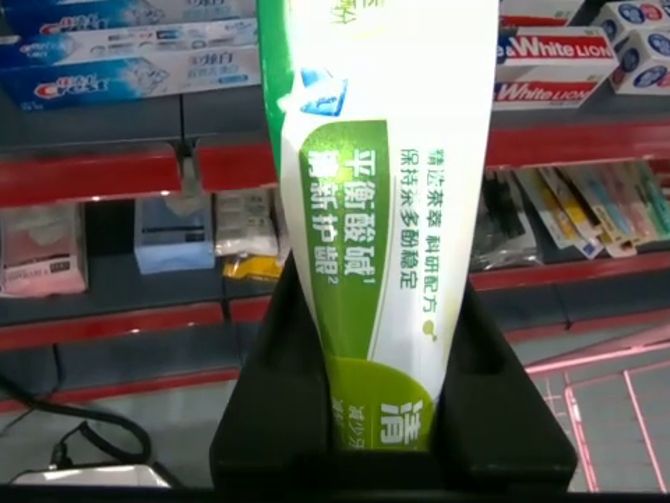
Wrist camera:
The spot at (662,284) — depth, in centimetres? 126.2 cm
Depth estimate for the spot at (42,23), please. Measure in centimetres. 35.3 cm
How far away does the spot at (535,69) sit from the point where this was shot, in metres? 0.370 m
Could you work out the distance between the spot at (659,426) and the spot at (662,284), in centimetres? 38.7 cm
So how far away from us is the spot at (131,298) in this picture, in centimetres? 72.0 cm
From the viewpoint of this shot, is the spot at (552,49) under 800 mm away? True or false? True
